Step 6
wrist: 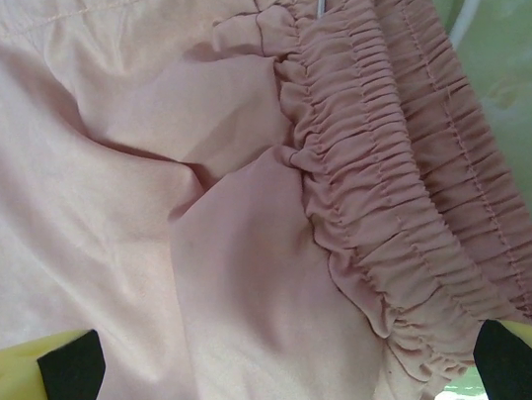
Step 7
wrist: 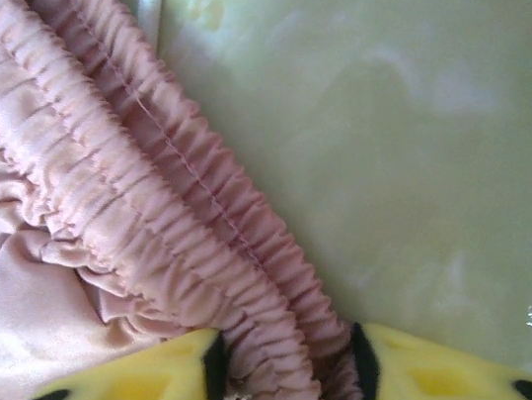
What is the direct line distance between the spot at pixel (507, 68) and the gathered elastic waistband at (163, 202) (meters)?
0.074m
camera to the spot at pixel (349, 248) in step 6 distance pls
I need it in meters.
0.119m
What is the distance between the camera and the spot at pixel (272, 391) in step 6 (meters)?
0.123m
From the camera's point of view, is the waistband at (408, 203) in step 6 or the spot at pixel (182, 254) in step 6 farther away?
the spot at pixel (182, 254) in step 6
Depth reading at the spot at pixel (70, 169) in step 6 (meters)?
0.185m
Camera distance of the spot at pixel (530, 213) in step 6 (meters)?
0.130m
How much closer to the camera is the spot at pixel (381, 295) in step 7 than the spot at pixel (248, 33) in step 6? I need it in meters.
0.064m
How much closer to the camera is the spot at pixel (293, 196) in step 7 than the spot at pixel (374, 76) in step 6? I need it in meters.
0.036m
